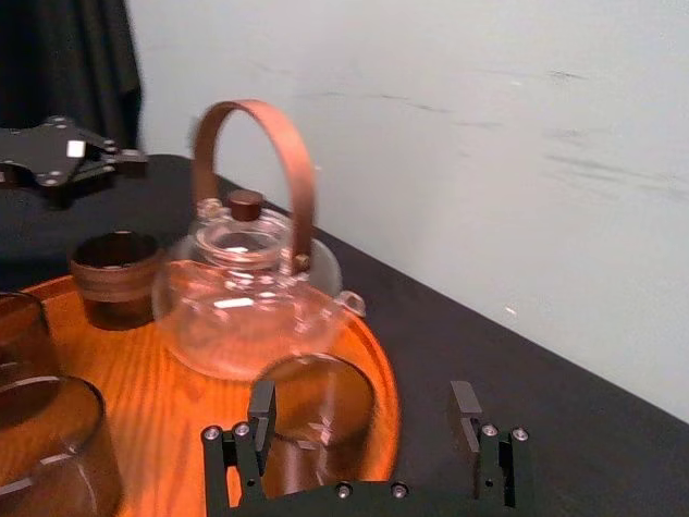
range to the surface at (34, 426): 9.0 in
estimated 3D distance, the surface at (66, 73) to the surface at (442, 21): 32.4 in
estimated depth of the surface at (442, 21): 15.5 in
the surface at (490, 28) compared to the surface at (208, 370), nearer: The surface at (208, 370)
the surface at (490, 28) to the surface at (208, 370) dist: 14.0 in
